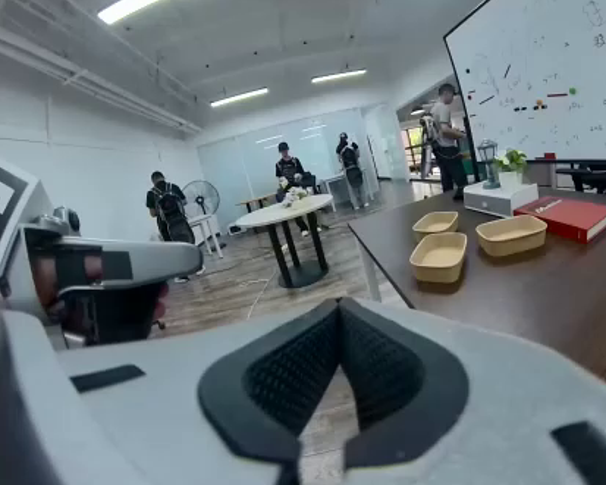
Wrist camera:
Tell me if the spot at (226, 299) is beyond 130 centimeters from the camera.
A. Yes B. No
A.
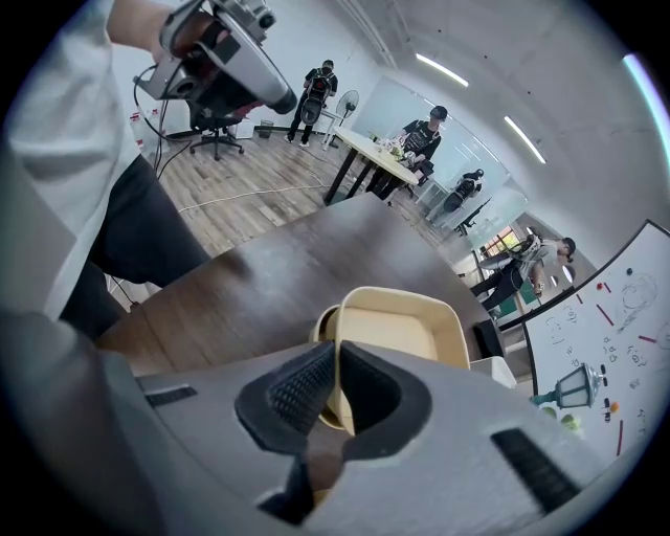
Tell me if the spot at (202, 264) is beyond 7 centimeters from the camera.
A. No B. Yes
B.
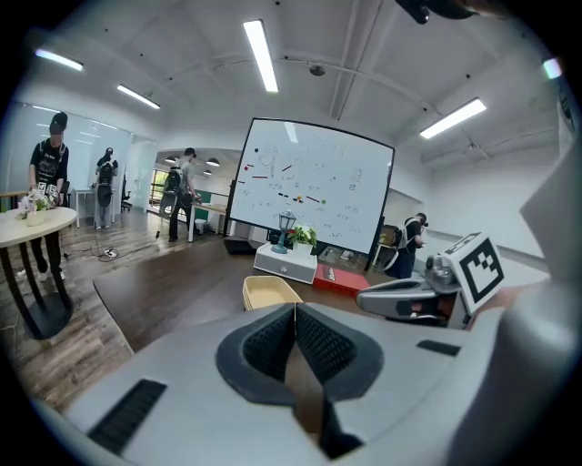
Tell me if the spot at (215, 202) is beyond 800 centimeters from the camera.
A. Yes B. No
B.
